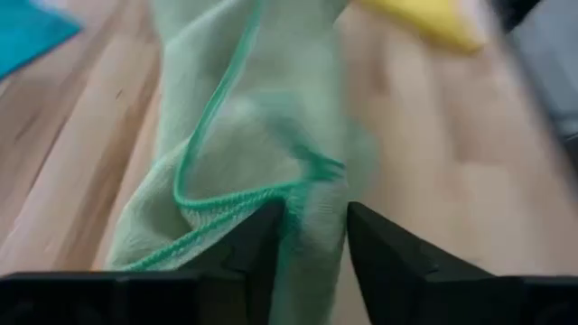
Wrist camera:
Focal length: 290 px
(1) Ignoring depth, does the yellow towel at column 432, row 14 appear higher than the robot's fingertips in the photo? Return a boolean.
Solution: True.
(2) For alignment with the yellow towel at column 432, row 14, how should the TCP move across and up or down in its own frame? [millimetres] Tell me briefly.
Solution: The gripper should go 137 millimetres right and 100 millimetres up.
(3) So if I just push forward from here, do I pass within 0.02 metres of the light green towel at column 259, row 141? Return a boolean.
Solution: False
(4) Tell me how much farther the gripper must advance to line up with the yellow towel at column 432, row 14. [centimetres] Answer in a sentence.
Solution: Along the gripper's pointing direction, the yellow towel at column 432, row 14 lies ahead of the fingertips by 24.3 centimetres.
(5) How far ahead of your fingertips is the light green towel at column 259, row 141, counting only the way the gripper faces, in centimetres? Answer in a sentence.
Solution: Looking down the gripper's axis, the fingertips are behind the light green towel at column 259, row 141 by 3.0 centimetres.
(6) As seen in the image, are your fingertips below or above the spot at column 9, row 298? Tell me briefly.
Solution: In the image, the fingertips are above the spot at column 9, row 298.
